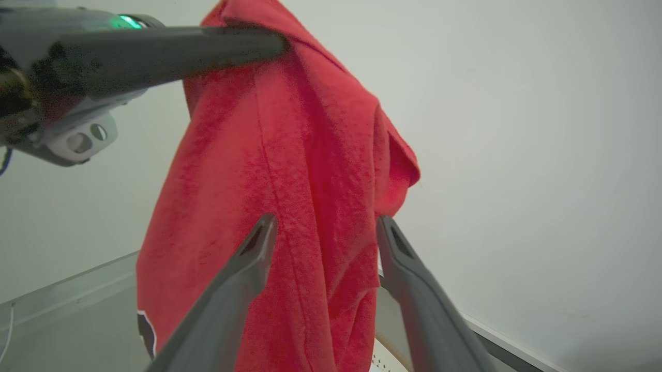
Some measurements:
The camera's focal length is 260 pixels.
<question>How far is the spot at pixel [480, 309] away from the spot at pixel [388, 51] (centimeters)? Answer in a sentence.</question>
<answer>The 3D distance between the spot at pixel [480, 309] and the spot at pixel [388, 51] comes to 65 cm.</answer>
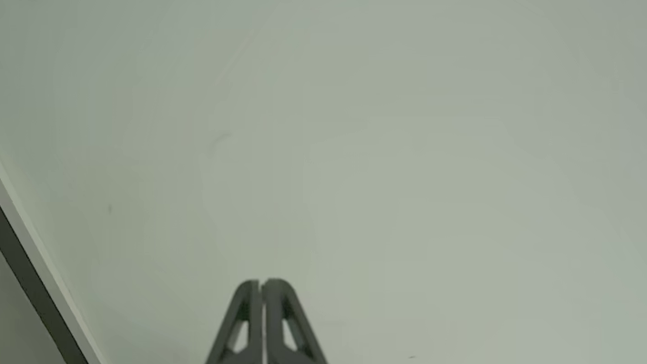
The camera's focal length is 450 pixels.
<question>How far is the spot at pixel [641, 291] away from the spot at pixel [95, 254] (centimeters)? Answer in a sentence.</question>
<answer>The 3D distance between the spot at pixel [641, 291] and the spot at pixel [95, 254] comes to 80 cm.</answer>
